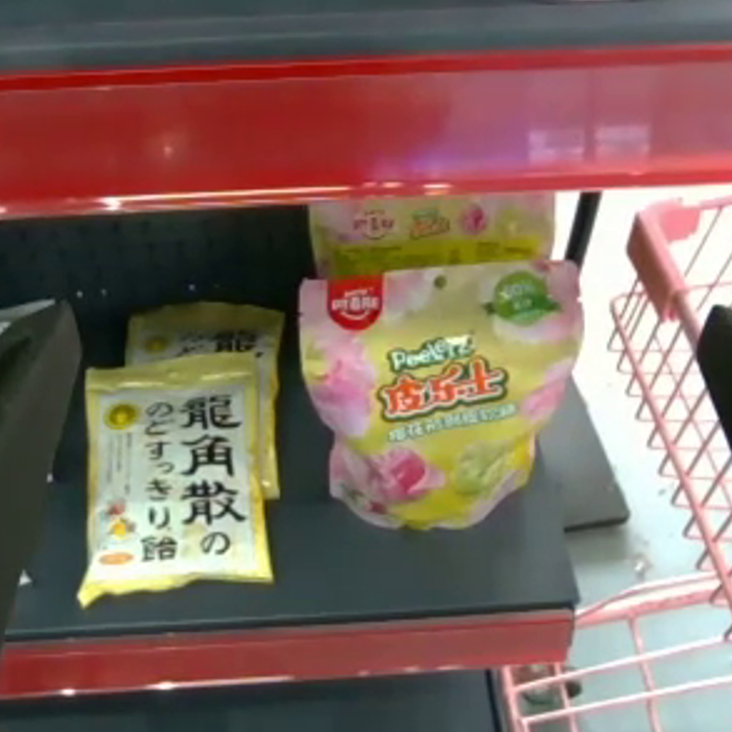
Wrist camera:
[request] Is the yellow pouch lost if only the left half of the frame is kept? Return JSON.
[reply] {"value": "no"}
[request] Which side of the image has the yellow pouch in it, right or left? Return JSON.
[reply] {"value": "left"}
